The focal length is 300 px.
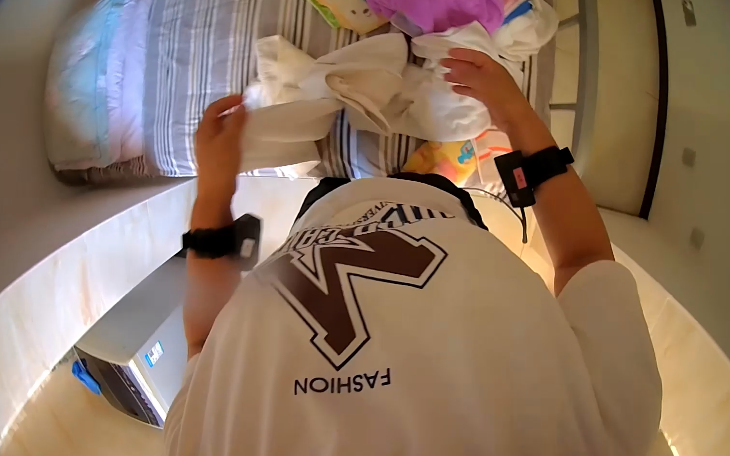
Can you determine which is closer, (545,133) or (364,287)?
(364,287)

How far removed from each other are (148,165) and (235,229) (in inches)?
32.68

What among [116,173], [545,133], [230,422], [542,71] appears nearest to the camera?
[230,422]

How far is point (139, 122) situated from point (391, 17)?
0.857m

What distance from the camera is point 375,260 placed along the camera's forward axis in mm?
226

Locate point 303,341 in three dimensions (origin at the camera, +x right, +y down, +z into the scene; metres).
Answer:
(-0.044, 0.079, 0.194)

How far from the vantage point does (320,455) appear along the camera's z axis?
0.431 feet

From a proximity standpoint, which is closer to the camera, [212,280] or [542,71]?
[212,280]

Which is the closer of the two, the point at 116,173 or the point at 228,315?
the point at 228,315

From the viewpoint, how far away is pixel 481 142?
767 millimetres

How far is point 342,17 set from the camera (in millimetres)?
623

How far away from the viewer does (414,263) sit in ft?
0.714

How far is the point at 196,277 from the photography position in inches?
12.29

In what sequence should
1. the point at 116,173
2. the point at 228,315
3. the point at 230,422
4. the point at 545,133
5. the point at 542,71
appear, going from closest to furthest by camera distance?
the point at 230,422, the point at 228,315, the point at 545,133, the point at 542,71, the point at 116,173

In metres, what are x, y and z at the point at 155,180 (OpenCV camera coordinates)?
(-0.765, -0.189, 0.875)

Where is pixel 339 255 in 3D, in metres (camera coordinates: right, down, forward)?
(-0.021, 0.022, 0.237)

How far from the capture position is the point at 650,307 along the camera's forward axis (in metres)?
0.394

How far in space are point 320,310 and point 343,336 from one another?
0.028 m

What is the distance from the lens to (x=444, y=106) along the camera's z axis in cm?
65.6

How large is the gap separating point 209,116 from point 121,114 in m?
0.791

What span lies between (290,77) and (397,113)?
0.301m

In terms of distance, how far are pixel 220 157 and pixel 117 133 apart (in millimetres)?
844

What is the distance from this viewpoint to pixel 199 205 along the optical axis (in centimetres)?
31.0
